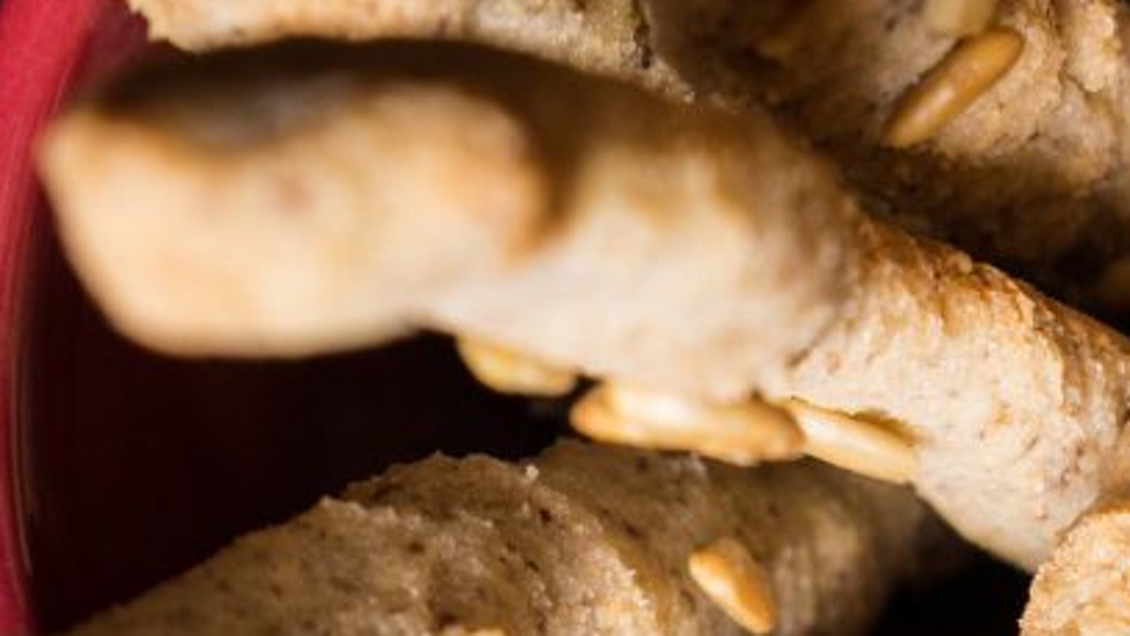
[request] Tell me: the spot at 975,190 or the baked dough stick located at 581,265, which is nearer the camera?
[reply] the baked dough stick located at 581,265
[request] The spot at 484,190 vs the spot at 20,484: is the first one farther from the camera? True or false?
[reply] false
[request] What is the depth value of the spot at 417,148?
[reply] 167 mm
